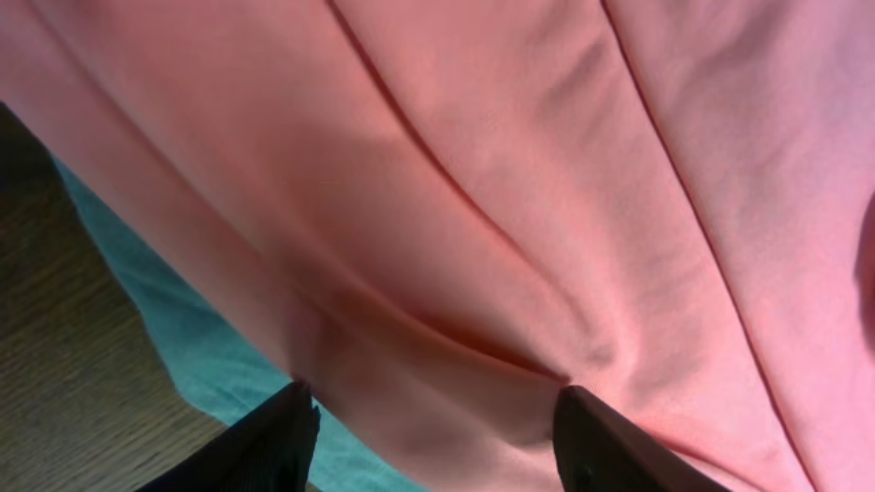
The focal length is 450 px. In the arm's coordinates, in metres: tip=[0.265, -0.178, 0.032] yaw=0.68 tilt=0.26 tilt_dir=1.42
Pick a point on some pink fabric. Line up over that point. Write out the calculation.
Pink fabric: pixel (496, 200)
Where the gripper would land: (416, 356)
Offset right in the picture ≈ 0.024 m
Offset up in the picture ≈ 0.040 m
Picture right, in the arm's axes = (cos(yaw), sin(yaw)) = (cos(0.68), sin(0.68)) = (0.778, 0.629)
Picture up, in the arm's axes = (-sin(yaw), cos(yaw)) = (-0.629, 0.778)
Move = offset right × picture right + offset up × picture up = 0.024 × (0.778, 0.629) + 0.040 × (-0.629, 0.778) = (-0.006, 0.046) m
Target = tip + move = (0.265, -0.178) + (-0.006, 0.046) = (0.259, -0.132) m
Length of the move = √((-0.006)² + 0.046²) = 0.046 m
Lined up to begin with (within 0.02 m)? 0.046 ≥ 0.02, so no
